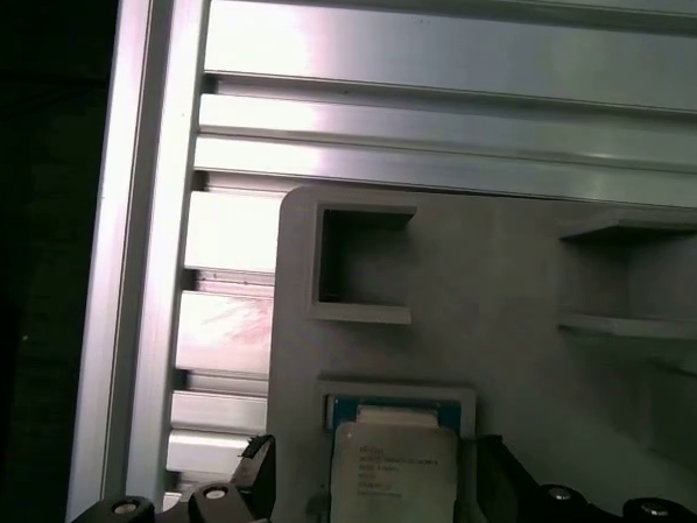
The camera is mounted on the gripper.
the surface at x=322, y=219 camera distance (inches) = 6
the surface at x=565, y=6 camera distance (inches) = 7
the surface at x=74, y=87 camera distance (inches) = 40
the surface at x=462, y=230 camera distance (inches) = 7
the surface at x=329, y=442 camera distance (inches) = 7
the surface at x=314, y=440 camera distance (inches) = 7
